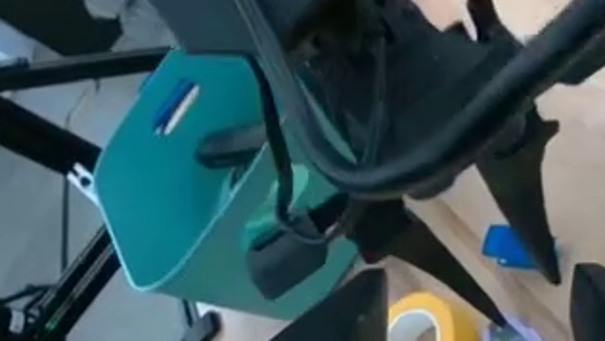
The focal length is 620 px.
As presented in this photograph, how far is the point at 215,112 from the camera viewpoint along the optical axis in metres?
0.612

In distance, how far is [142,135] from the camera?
608 mm

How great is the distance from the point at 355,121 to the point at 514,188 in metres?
0.080

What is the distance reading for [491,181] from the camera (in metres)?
0.269

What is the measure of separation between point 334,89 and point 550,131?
0.094 meters

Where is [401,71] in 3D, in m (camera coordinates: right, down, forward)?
(0.035, -0.035, 0.217)

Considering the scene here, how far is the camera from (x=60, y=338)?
0.796m

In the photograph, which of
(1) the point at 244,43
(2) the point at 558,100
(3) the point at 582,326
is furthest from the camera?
(2) the point at 558,100

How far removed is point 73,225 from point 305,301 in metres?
3.493

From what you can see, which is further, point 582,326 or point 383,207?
point 383,207

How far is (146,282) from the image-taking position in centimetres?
47.2

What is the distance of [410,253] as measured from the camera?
0.259 metres

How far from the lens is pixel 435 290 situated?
38.0cm

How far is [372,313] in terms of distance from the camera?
86 mm

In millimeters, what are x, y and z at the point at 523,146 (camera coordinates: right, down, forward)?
(93, -10, 249)

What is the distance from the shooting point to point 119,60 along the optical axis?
2.195ft

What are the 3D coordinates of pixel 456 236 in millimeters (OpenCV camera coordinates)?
(99, 42, 388)

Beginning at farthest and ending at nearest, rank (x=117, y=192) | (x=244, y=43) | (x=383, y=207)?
1. (x=117, y=192)
2. (x=383, y=207)
3. (x=244, y=43)

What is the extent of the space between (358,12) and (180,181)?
1.366 ft

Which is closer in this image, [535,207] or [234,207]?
[535,207]

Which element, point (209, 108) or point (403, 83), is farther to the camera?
point (209, 108)

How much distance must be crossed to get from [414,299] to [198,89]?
32.8cm

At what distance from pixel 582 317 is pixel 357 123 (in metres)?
0.149
